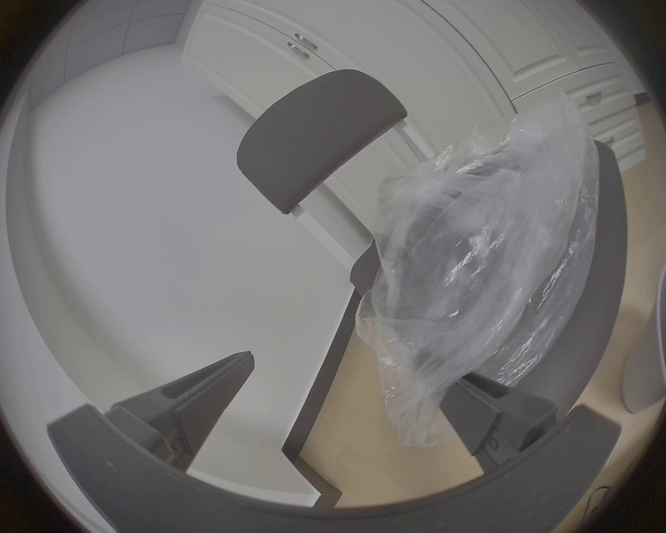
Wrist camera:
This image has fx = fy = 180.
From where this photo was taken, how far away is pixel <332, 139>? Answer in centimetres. Around 31.2 cm.
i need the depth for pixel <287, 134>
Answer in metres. Close to 0.300 m.
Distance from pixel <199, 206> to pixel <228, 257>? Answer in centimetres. Straight line: 25.0 cm.
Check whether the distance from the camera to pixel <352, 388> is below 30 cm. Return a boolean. false
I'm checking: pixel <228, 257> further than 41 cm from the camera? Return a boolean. true
